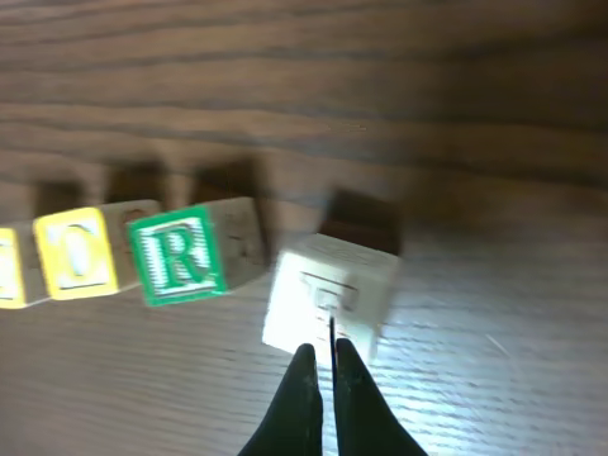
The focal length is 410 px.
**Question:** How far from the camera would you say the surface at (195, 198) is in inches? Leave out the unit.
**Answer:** 6.1

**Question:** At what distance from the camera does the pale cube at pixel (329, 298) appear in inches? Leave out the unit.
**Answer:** 4.4

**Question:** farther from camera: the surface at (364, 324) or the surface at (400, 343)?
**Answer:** surface at (400, 343)

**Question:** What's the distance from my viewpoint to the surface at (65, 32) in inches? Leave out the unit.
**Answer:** 6.6

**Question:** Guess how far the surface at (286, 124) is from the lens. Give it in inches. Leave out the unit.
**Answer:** 5.5

